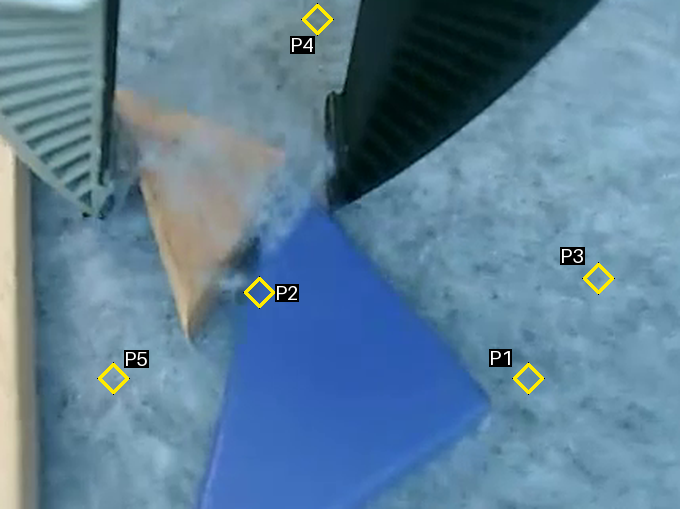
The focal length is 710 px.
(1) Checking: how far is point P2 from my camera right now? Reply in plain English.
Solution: Estimated at 101 mm.
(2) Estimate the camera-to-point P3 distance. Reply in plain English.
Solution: I'd estimate 119 mm.
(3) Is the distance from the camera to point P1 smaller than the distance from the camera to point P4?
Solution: yes
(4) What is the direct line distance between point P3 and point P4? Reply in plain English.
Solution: Around 75 mm.
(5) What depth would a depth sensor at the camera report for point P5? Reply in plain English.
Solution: Its depth is about 100 mm.
